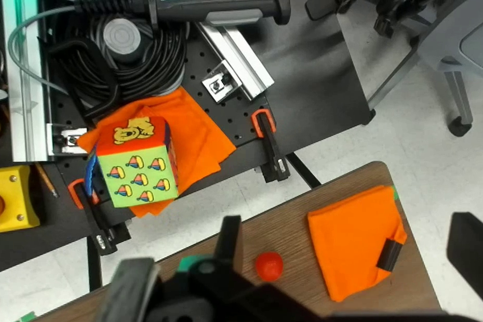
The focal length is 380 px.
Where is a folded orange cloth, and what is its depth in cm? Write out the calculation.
Pixel: (354, 244)
Opposite edges: (315, 258), (404, 227)
Apparent span = √((404 − 315)² + (258 − 227)²) = 94 px
Real span ≈ 15.7 cm
Depth = focal length × real span ÷ apparent span = 380 × 15.7 ÷ 94 = 63.5 cm
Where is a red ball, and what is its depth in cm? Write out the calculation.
Pixel: (268, 266)
Opposite edges: (254, 266), (283, 266)
Apparent span = 283 − 254 = 29 px
Real span ≈ 4.4 cm
Depth = focal length × real span ÷ apparent span = 380 × 4.4 ÷ 29 = 57.7 cm
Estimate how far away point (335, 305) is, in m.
0.63
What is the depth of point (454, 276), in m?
1.53
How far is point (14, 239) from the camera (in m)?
0.52
